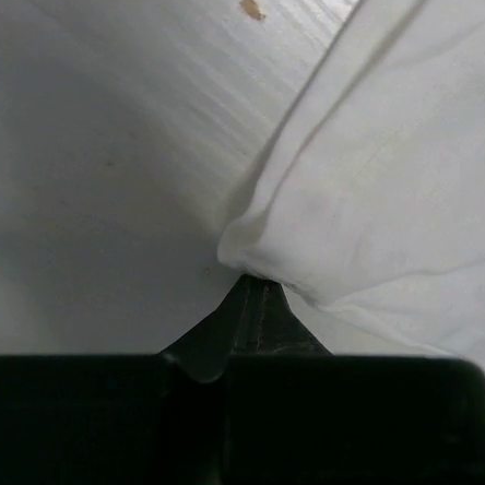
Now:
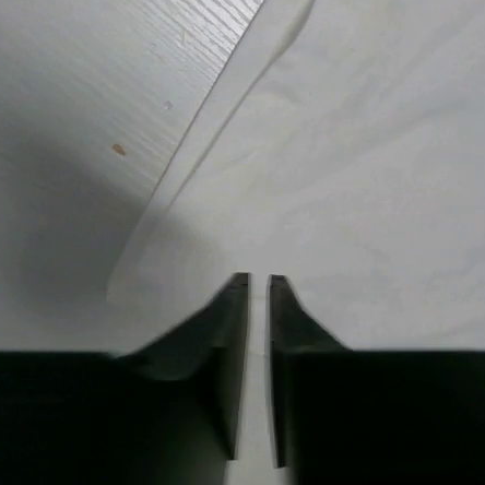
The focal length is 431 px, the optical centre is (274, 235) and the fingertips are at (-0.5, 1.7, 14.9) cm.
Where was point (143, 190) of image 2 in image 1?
[280, 90]
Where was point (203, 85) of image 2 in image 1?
out of view
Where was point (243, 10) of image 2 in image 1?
out of view
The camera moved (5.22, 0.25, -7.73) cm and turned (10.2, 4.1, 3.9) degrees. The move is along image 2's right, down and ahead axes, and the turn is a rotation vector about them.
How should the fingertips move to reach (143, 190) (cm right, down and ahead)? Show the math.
Same point in image 1: (280, 90)
Lens distortion: small
With the camera's turn undone = (280, 90) rotated by (-10.2, -4.1, -3.9) degrees = (243, 172)
Parallax in x = 243 - 143 = 100 px
Pixels from centre = 243 - 274 = -31 px
Depth = (focal length * move right - pixels from centre * move ahead) / parallax = (431 * 5.22 - (-31) * (-7.73)) / 100 = (2249.82 - 239.63) / 100 = 2010.19 / 100 = 20.1 cm
Right of the camera = (x - centre x) * depth / focal length = (143 - 274) * 20.1 / 431 = -6.1 cm
Down from the camera = (y - centre y) * depth / focal length = (190 - 235) * 20.1 / 431 = -2.1 cm
Offset = (right, down, depth) - fingertips = (-6.1, -2.1, 20.1) - (-0.5, 1.7, 14.9) = (-5.6, -3.8, 5.2) cm
Would the fingertips close on that exact spot? no
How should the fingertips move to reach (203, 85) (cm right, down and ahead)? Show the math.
Same point in image 1: out of view, so can't triangulate
Estimated depth ≈ 19.1 cm
Right of the camera = (x - centre x) * depth / focal length = (203 - 274) * 19.1 / 431 = -3.1 cm
Down from the camera = (y - centre y) * depth / focal length = (85 - 235) * 19.1 / 431 = -6.6 cm
Offset = (right, down, depth) - fingertips = (-3.1, -6.6, 19.1) - (-0.5, 1.7, 14.9) = (-2.6, -8.3, 4.2) cm
Would the fingertips close on that exact spot? no
